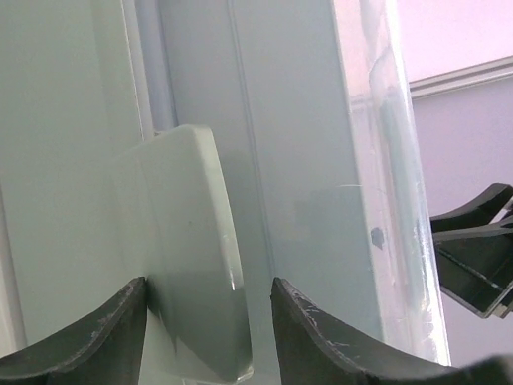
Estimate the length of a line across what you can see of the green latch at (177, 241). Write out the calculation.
Actual size ≈ 9.6 cm
Edge pixels: (156, 137), (206, 383)
Size in pixels = √((206 − 156)² + (383 − 137)²) = 251 px
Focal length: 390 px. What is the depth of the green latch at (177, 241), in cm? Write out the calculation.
Distance = focal length × actual size / size in pixels = 390 × 9.6 / 251 = 14.9 cm
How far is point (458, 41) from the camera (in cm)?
69.3
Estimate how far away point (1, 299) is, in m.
0.21
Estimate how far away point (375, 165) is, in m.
0.16
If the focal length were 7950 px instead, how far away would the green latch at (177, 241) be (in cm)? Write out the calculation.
Distance = focal length × actual size / size in pixels = 7950 × 9.6 / 251 = 304.1 cm
